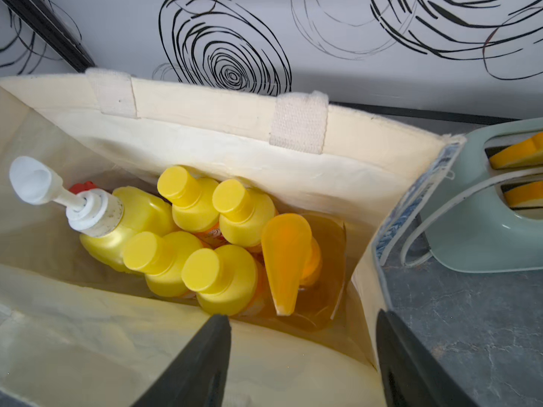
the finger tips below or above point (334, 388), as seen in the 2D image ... above
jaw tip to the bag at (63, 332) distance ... 165 mm
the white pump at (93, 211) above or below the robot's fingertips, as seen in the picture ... above
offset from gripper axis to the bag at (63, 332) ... 149 mm left, 61 mm down
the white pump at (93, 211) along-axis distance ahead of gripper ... 110 mm
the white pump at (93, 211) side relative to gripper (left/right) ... left
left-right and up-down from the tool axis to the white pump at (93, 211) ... 172 mm left, 25 mm down
